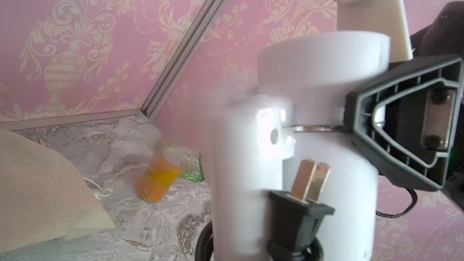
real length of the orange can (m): 0.122
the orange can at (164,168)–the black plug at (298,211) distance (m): 0.450
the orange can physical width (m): 0.061
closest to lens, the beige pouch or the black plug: black plug
